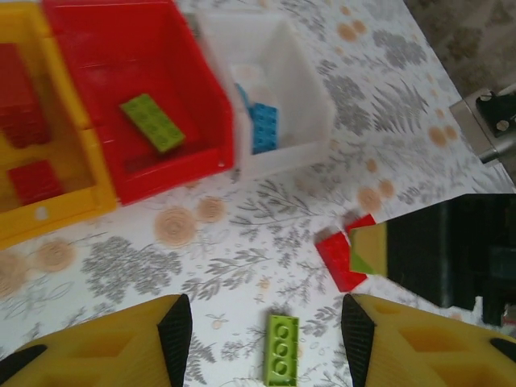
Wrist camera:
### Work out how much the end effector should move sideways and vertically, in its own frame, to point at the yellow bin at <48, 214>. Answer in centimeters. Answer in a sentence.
The gripper should go 17.1 cm left and 5.0 cm down.

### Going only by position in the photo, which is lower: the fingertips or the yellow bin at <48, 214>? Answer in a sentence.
The fingertips are lower in the photo.

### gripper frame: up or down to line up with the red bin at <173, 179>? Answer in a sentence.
In the tool frame, pointing straight at the red bin at <173, 179> requires the gripper to move down.

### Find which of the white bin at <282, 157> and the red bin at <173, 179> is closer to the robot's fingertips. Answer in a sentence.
The red bin is nearest.

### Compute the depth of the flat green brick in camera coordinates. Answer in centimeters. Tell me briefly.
Around 32.3 cm.

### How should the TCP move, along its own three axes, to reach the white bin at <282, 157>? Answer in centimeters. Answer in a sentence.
The TCP reaches the white bin at <282, 157> after a tool-frame translation of 2.1 cm right, 4.4 cm down and 26.1 cm forward.

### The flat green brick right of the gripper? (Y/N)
N

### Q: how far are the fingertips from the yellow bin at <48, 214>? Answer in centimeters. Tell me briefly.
Looks like 23.0 cm.

